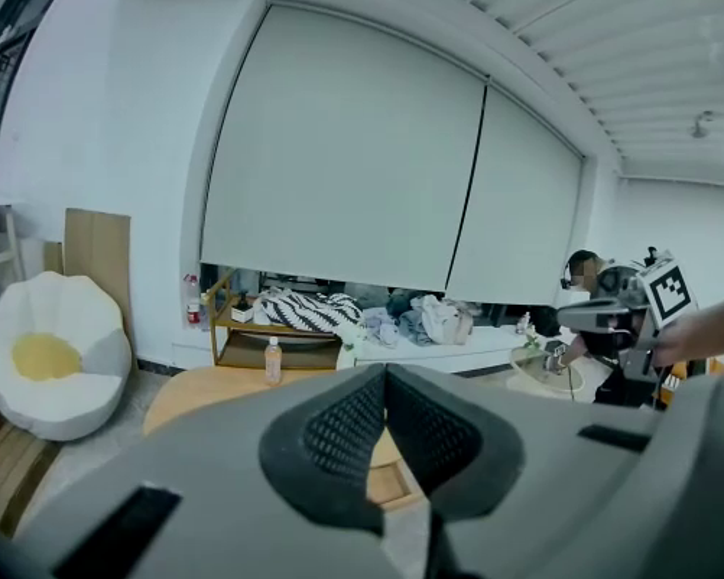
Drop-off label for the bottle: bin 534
Q1. Out of the point at <305, 91> and the point at <515, 179>, which one is the farther away?
A1. The point at <515, 179>.

Q2. distance camera the point at <561, 256>
No need to be exact.
A2. Approx. 2.0 m.

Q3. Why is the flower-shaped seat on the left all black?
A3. It isn't black; the flower-shaped seat is white with a yellow centre.

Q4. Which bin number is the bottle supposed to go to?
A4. Bin 534.

Q5. Which is closer to the camera if you compare the bottle at <273, 360> and the point at <528, 298>?
A5. The bottle at <273, 360>.

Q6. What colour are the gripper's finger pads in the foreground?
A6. The finger pads are black.

Q7. Distance of the point at <226, 212> from the lens? No need to be exact.
A7. Approx. 1.2 m.

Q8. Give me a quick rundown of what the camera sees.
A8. It's a white-walled room with large window blinds pulled most of the way down and a pile of clothes and fabric on the ledge below. A flower-shaped seat sits on the left, a table with a bottle on it is in front, and the gripper's dark jaws fill the foreground. On the right there's a person near another device carrying a black-and-white square marker.

